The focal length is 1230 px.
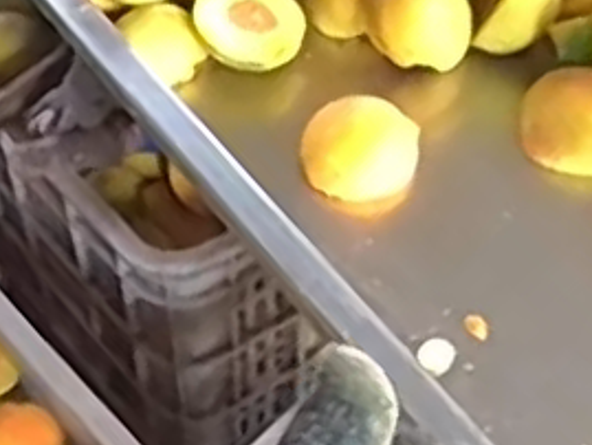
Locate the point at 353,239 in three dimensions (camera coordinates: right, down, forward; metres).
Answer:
(0.030, 0.009, 0.648)

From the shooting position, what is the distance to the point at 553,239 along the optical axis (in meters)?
0.645

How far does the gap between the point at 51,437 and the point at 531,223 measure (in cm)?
31.4

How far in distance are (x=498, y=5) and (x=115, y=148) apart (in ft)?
0.972

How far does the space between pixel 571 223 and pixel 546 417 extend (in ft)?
0.396

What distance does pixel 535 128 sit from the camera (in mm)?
678

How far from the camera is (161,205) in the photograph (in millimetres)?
901

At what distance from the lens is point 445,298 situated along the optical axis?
61.9 cm

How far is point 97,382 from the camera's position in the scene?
1059 millimetres

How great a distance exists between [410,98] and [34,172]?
0.956 ft

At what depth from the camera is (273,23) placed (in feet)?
2.360

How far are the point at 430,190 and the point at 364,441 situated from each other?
35.7 cm

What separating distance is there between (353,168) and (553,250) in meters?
0.111

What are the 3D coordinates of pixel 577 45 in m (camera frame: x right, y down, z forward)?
(0.154, -0.098, 0.692)

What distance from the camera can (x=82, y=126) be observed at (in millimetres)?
871

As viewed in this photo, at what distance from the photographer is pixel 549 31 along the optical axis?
0.707 m

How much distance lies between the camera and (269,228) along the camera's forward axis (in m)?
0.593

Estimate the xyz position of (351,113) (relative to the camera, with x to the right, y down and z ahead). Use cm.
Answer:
(2.9, -5.8, 66.3)
